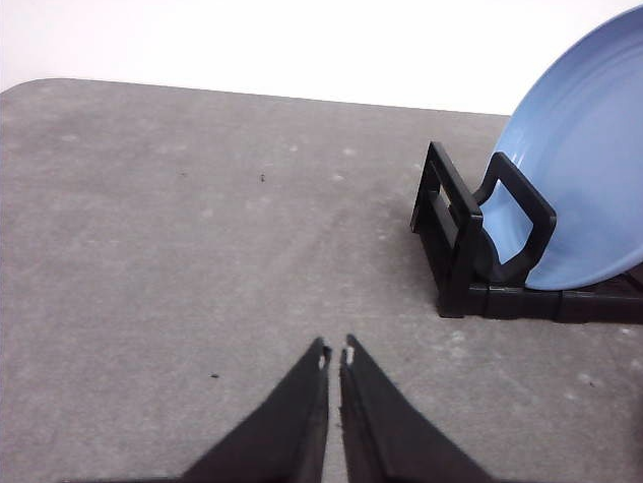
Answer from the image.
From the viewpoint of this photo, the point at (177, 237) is 36.5 cm away.
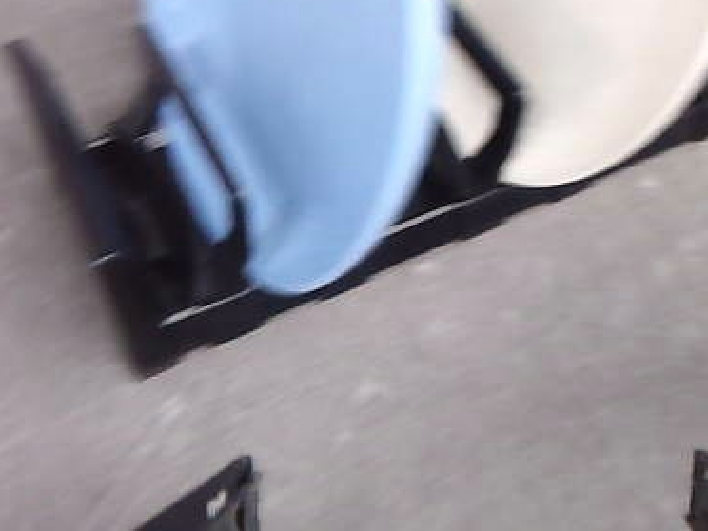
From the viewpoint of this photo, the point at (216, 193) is 39.6 cm away.
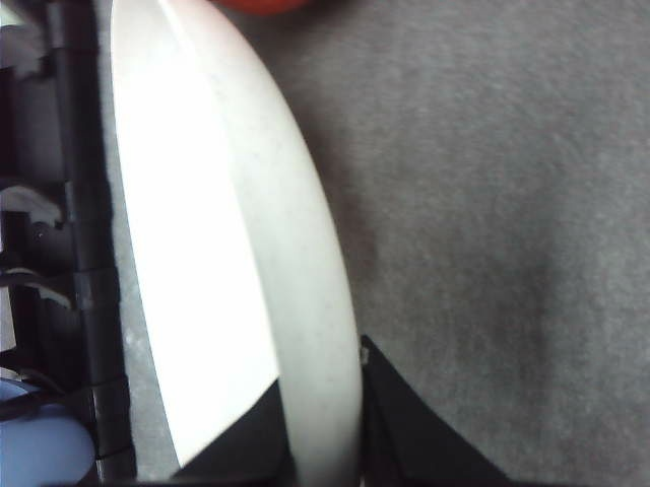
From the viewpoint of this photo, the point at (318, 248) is 7.7 cm away.
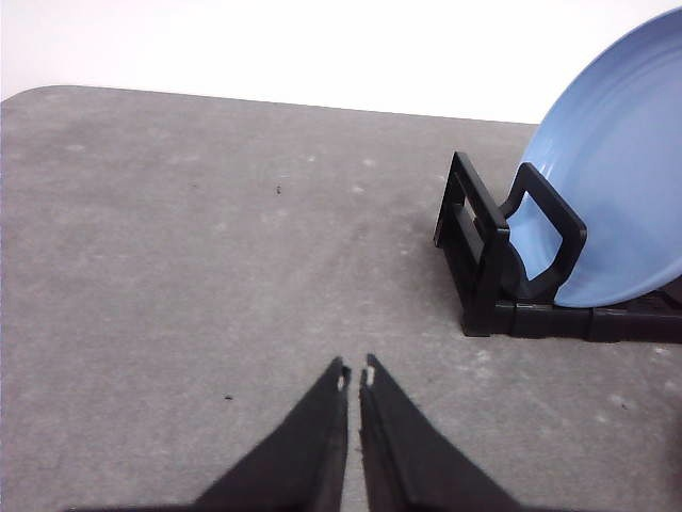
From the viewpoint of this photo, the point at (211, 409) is 24.6 cm away.
